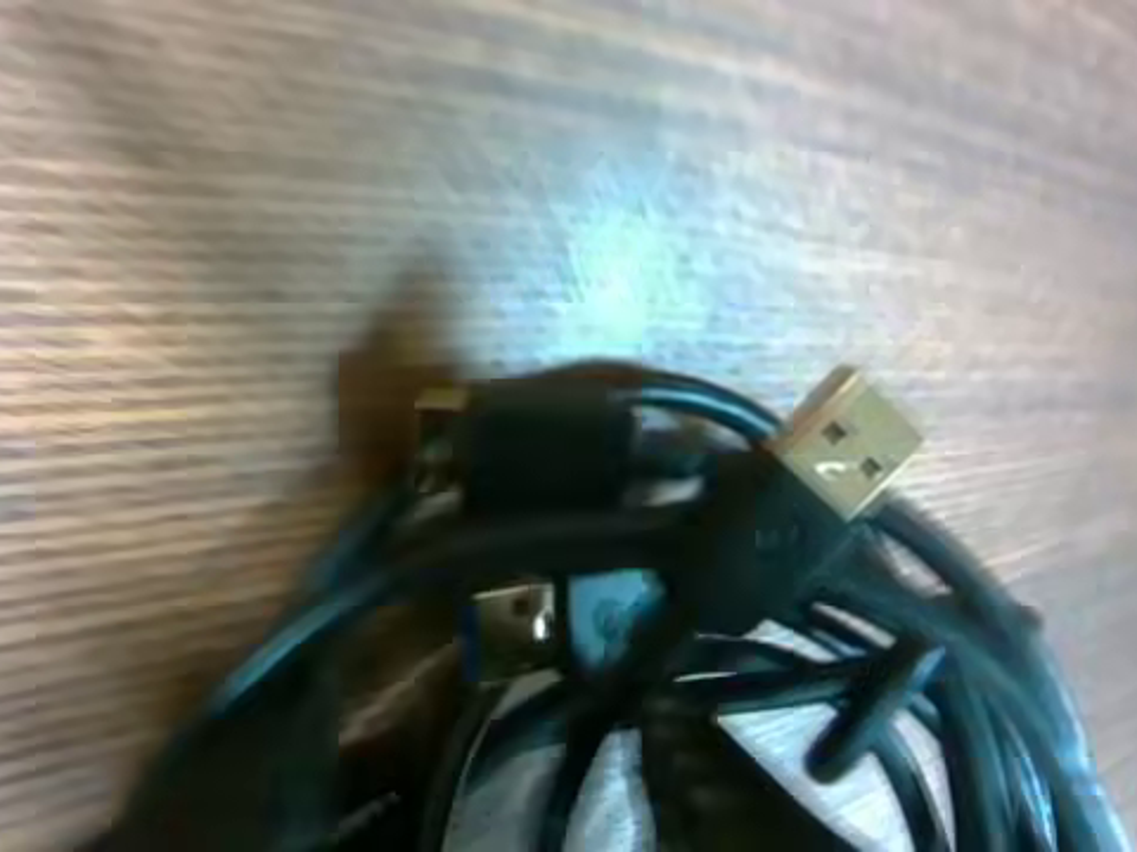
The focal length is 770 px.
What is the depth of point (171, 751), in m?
0.093
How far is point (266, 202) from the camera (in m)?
0.083
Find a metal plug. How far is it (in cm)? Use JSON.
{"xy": [846, 446], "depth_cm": 8.2}
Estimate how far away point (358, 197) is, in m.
0.088
